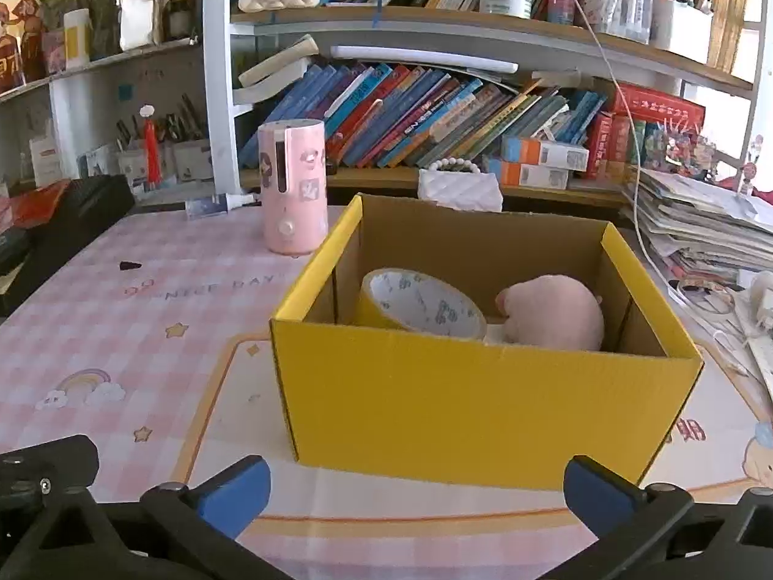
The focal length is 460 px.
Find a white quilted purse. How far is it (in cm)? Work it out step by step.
Position in the image: (460, 188)
Edges: (419, 180), (501, 193)
Span in pixels = sqrt((501 - 419)^2 + (193 - 180)^2) = 83 px
Real span: about 12.4 cm
Distance = focal length * real span / span in pixels = 460 * 12.4 / 83 = 68.7 cm
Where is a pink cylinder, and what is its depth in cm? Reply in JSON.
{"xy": [292, 186], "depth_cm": 50.1}
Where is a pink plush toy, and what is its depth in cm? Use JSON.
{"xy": [553, 321], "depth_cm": 32.1}
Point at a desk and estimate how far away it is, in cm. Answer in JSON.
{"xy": [125, 336], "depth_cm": 40.4}
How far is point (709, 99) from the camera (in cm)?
77.6
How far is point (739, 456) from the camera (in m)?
0.311
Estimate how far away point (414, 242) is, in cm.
41.5
